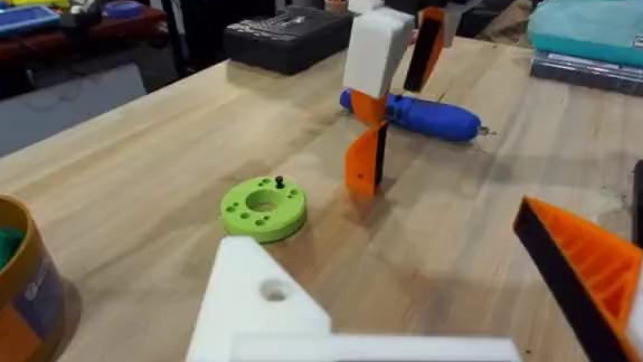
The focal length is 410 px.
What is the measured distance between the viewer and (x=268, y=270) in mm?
140

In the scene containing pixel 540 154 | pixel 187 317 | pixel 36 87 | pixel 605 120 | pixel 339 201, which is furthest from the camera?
pixel 36 87

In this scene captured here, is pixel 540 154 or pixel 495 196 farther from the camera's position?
pixel 540 154

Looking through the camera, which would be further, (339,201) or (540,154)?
(540,154)

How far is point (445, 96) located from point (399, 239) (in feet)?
1.17

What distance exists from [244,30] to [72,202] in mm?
454

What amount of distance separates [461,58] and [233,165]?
0.54m

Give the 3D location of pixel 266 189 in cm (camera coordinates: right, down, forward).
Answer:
(-5.9, 0.9, 44.0)

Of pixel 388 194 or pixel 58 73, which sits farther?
pixel 58 73

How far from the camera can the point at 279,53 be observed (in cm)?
72.9

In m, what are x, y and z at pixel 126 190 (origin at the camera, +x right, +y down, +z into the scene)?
(-0.224, 0.011, 0.473)

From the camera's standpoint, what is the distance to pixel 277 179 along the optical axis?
0.44m

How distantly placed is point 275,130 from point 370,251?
0.27m

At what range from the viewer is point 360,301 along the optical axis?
13.63 inches

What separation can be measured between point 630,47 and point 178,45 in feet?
8.50

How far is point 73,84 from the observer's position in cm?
140.2

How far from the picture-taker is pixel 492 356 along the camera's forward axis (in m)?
0.10

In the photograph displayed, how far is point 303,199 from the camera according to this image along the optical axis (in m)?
0.43

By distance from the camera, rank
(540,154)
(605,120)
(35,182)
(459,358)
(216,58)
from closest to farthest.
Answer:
(459,358), (35,182), (540,154), (605,120), (216,58)

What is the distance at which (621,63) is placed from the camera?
2.285ft

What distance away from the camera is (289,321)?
0.12m

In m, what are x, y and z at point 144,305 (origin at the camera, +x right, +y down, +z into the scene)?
(-0.150, 0.106, 0.344)

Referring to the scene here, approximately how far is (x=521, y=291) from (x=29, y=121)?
152.3 centimetres
